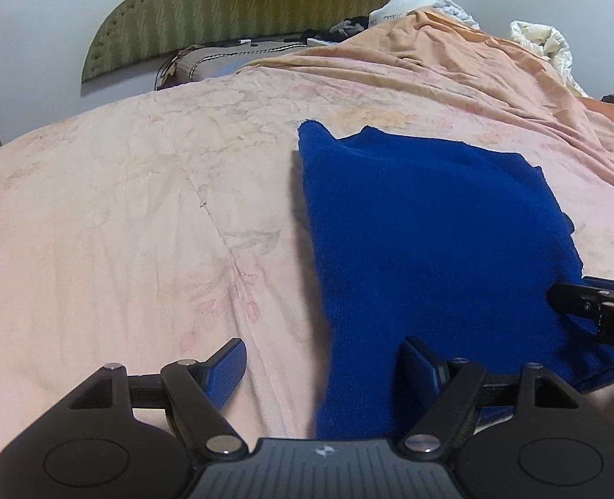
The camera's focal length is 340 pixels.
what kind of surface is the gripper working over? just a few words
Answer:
a bed with a pale pink cover
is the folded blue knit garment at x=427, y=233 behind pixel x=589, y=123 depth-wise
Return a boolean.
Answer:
false
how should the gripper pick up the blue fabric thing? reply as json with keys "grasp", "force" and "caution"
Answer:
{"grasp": "pinch a free edge or fold of the blue fabric", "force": "gentle but firm enough not to slip", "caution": "avoid grabbing the bed cover underneath"}
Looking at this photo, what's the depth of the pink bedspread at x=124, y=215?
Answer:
10.5 inches
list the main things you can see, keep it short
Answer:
blue cloth, pale pink bed cover, green headboard, black gripper parts
